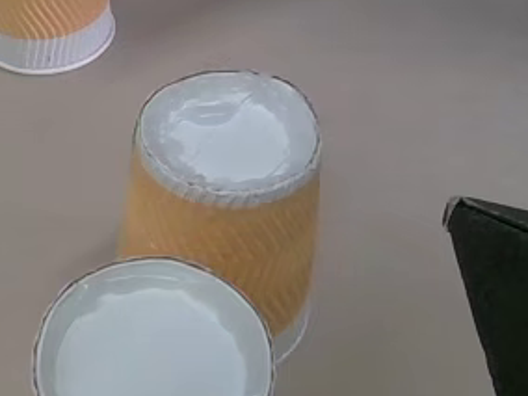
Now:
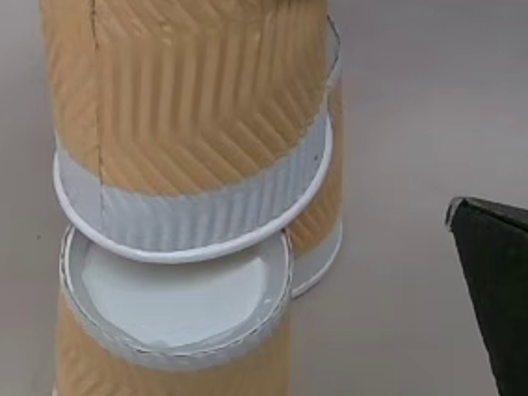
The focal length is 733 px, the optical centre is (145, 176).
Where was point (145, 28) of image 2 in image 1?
moved
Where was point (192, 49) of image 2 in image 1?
moved
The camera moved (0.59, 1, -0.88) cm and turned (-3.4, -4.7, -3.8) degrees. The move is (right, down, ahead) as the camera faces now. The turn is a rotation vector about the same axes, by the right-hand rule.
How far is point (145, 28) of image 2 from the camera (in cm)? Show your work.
Same point in image 1: it moved, so can't triangulate
Depth by eye ≈ 12.5 cm
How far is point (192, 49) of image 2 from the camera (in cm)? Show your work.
Same point in image 1: it moved, so can't triangulate
Depth by eye ≈ 12.7 cm
